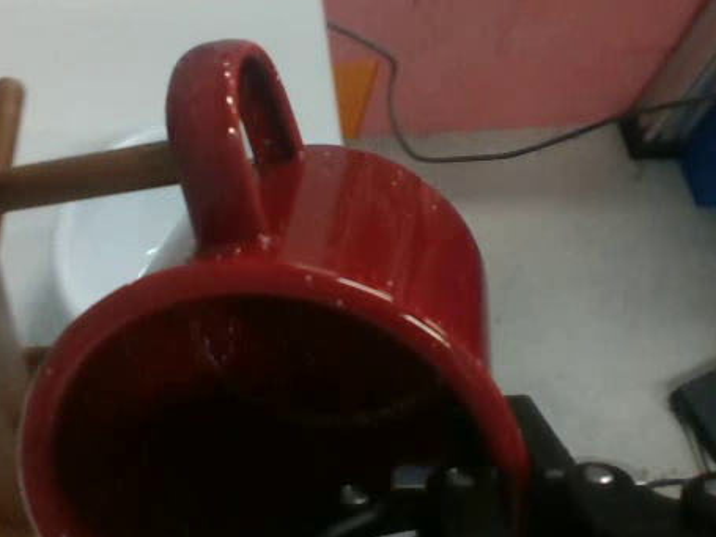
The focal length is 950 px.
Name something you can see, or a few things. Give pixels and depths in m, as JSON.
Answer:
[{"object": "peg", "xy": [74, 175], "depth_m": 0.194}]

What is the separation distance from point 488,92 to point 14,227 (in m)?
0.84

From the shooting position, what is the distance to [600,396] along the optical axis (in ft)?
3.80

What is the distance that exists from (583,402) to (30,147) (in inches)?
31.73

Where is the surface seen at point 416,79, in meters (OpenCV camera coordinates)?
(0.072, -0.236, 1.185)

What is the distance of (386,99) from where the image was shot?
1211mm

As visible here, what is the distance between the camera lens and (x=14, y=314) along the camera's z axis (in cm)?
47.3

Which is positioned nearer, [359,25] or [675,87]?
[359,25]

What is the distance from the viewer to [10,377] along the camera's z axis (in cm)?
28.2

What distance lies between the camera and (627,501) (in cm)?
13.0

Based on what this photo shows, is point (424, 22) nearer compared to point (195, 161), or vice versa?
point (195, 161)

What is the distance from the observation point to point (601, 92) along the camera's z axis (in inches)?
50.72

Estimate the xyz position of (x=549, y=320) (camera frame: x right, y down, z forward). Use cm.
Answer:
(24.0, 6.5, 119.8)

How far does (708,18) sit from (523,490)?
1.14 metres

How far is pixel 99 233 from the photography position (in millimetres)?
445

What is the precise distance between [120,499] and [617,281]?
1129 millimetres

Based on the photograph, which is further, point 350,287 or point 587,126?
point 587,126

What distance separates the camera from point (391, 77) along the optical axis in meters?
1.17
